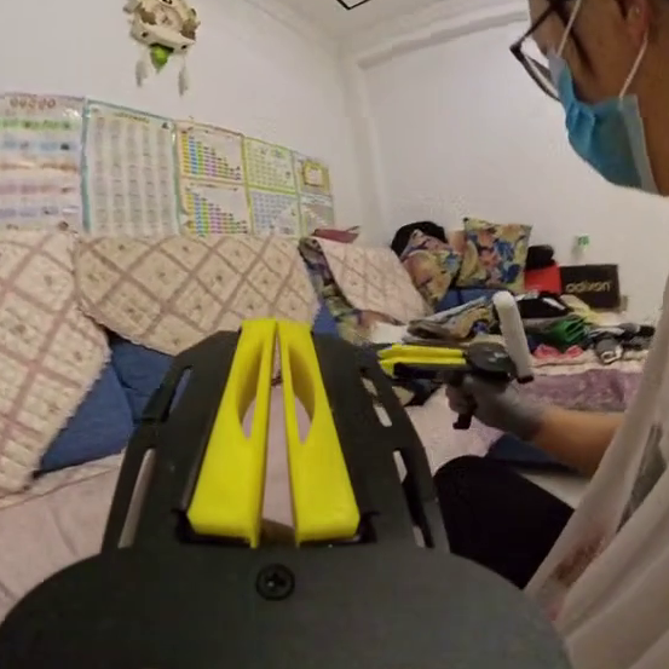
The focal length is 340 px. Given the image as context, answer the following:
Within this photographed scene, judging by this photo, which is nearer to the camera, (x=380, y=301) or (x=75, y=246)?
(x=75, y=246)

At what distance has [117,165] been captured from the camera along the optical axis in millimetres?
1329

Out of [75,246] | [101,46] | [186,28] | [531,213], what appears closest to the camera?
[75,246]

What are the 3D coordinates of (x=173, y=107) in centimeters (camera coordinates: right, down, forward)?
(-89.2, -133.3, 156.8)

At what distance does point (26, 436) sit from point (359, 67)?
4322 millimetres

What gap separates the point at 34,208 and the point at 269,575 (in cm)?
167.7

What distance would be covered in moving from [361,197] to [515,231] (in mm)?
1569

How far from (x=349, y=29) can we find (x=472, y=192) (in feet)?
7.745

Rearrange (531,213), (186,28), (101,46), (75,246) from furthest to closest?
(531,213)
(186,28)
(101,46)
(75,246)

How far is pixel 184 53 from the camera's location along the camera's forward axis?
1.588 meters

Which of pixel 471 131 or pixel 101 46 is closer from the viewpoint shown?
pixel 101 46

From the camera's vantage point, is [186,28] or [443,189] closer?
[186,28]

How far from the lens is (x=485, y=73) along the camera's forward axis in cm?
259.8

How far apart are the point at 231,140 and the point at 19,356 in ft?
6.141

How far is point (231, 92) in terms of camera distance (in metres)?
1.941

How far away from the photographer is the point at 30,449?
2.002ft

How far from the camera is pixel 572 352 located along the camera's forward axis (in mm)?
1475

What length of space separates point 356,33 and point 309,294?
3.523 meters

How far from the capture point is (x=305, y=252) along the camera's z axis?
2.037m

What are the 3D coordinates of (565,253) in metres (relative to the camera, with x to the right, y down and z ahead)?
(2.105, -0.692, 2.683)

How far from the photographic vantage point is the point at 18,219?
3.163 ft

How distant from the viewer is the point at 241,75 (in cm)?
201.1

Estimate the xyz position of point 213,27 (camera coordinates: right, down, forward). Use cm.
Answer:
(-78.6, -225.4, 176.4)
